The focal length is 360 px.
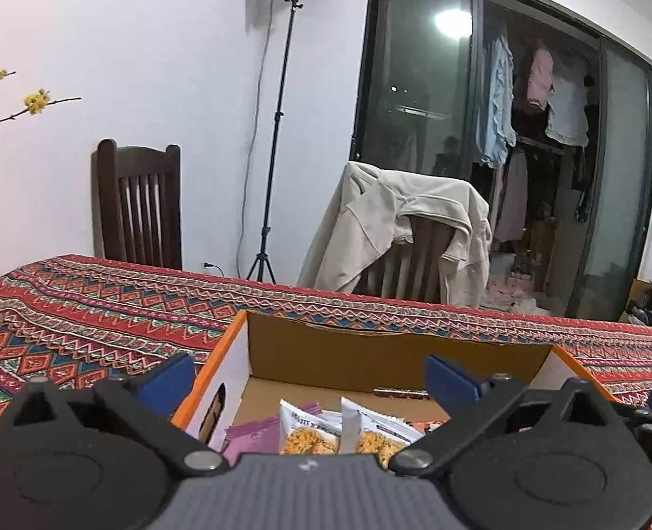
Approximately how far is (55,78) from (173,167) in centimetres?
54.1

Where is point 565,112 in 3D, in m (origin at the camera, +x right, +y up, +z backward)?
(2.038, 1.278, -2.352)

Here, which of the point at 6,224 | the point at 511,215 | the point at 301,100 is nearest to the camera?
the point at 6,224

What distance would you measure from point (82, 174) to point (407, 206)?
90.6 cm

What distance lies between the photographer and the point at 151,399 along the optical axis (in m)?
0.094

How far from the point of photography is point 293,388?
330 millimetres

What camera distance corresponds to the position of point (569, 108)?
2.334m

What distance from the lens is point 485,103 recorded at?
88.80 inches

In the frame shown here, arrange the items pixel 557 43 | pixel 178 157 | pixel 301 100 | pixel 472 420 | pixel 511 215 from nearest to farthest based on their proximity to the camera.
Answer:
pixel 472 420
pixel 178 157
pixel 301 100
pixel 557 43
pixel 511 215

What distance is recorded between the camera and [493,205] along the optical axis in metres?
2.936

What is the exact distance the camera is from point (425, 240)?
114.4cm

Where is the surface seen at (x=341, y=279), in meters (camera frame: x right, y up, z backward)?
(0.047, -0.045, -1.095)

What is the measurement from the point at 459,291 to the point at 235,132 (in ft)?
3.751

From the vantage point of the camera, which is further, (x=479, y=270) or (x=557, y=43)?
(x=557, y=43)

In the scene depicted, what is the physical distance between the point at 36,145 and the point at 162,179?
500 millimetres

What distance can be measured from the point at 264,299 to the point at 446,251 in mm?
760

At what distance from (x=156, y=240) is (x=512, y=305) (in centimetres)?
283.2

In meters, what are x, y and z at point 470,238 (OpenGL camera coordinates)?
(0.463, 0.085, -1.094)

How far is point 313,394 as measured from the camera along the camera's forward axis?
0.327 metres

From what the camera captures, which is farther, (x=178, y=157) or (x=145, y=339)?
(x=178, y=157)

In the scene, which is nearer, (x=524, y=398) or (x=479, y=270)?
(x=524, y=398)

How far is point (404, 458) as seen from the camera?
61 mm

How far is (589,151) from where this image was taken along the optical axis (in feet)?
8.149
